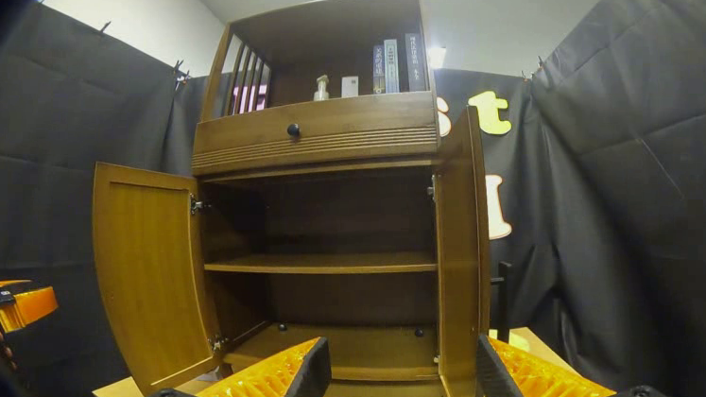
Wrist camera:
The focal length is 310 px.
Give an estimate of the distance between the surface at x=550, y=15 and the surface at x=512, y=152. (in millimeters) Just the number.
1296
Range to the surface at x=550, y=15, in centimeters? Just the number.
138.2
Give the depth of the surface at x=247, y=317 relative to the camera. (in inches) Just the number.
32.4
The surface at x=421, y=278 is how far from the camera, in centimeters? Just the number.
94.5
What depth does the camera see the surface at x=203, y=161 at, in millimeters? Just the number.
652
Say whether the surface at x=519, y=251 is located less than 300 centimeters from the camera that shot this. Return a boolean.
True
